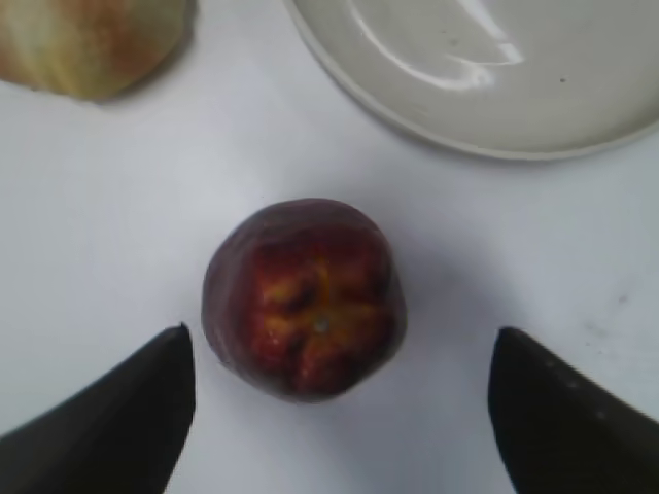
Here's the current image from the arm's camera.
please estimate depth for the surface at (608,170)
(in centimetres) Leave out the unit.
21.4
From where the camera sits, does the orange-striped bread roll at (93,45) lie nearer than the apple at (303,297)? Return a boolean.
false
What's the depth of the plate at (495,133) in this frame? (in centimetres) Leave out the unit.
20.1
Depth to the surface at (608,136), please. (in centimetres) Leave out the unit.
20.0
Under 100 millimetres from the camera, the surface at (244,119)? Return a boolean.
false
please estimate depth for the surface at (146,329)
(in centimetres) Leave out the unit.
20.1
